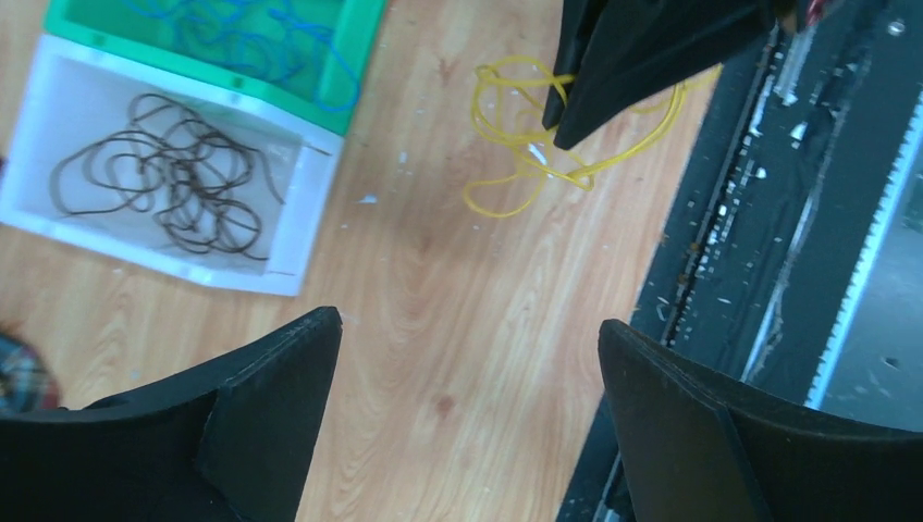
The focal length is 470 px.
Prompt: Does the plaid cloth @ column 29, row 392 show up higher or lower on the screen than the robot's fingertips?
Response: Lower.

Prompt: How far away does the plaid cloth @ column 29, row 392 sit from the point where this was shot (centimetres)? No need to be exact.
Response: 36

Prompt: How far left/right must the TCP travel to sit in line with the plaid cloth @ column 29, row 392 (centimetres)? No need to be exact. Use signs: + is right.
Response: -34

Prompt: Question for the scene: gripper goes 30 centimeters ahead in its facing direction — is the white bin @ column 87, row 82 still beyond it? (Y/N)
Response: N.

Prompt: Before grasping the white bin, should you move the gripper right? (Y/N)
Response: N.

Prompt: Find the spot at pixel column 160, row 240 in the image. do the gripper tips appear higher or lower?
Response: Lower.

